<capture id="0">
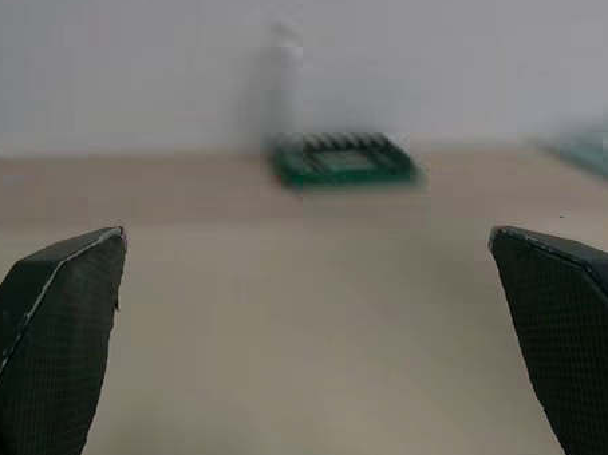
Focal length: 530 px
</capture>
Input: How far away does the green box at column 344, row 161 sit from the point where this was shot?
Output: around 602 mm
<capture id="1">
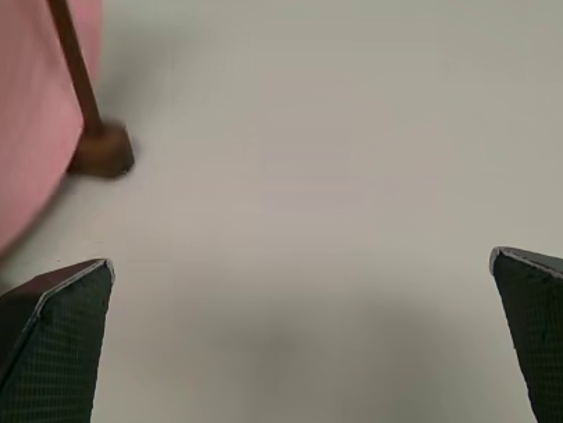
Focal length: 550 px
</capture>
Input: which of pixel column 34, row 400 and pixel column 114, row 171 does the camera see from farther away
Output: pixel column 114, row 171
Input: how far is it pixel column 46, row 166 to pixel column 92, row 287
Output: around 171 mm
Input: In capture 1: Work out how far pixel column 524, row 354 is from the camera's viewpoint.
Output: around 92 mm
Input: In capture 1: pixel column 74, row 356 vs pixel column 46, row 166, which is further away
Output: pixel column 46, row 166
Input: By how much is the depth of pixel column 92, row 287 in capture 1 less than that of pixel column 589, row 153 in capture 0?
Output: 612 mm
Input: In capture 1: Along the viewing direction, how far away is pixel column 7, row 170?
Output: around 225 mm
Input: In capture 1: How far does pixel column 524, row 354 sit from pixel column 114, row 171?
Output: around 222 mm
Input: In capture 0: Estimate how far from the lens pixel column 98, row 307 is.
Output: around 85 mm
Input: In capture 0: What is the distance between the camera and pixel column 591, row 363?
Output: around 76 mm
